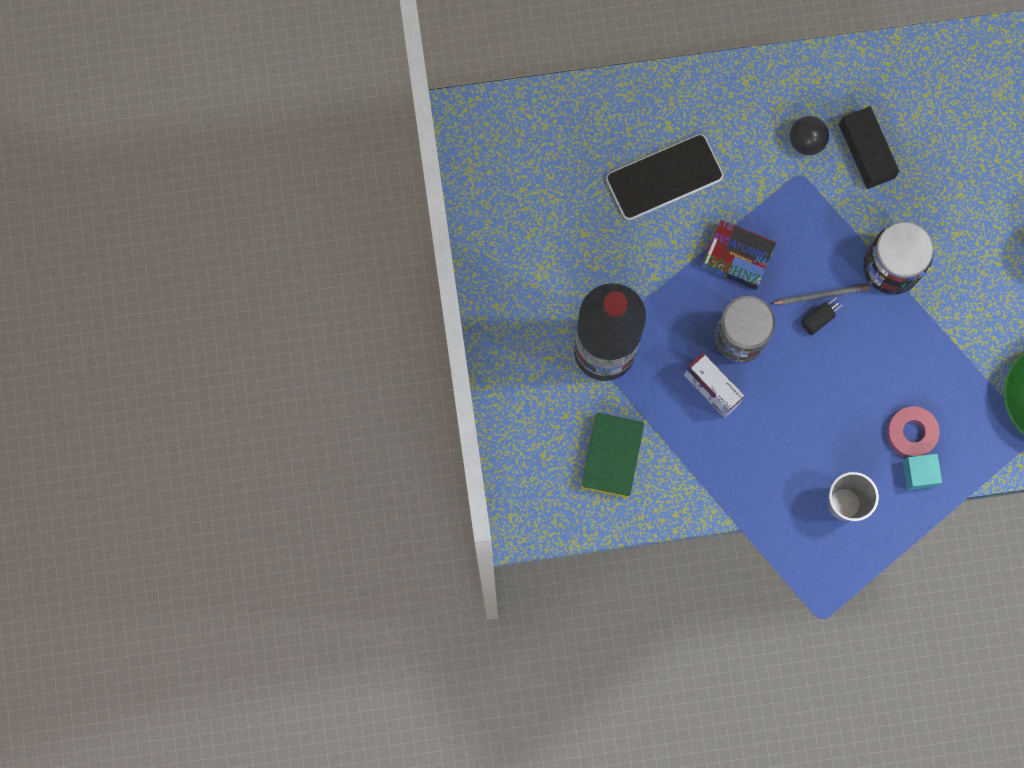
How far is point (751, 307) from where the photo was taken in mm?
2882

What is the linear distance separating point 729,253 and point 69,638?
1.534 metres

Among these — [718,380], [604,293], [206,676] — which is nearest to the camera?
[604,293]

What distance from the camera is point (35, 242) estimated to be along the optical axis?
3949 mm

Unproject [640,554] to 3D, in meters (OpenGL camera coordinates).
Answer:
(0.235, -0.312, -3.844)

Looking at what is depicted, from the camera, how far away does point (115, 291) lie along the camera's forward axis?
393.2cm

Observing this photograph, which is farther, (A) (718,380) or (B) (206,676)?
(B) (206,676)

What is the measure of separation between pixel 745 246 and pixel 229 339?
4.175 feet

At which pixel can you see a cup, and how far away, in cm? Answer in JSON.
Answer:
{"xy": [852, 497], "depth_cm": 294.2}

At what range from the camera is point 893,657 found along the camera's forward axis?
3810 millimetres

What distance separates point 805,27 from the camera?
4.026 meters

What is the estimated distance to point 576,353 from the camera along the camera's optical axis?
2.933 meters

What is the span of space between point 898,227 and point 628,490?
0.522 metres

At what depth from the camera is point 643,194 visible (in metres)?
3.018

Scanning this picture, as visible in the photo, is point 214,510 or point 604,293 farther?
point 214,510

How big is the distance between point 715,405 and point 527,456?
0.274 m

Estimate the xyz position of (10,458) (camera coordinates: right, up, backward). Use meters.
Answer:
(-0.925, -0.137, -3.875)

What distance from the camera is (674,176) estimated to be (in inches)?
119.02

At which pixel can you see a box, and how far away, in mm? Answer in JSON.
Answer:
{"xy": [868, 147], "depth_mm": 2998}
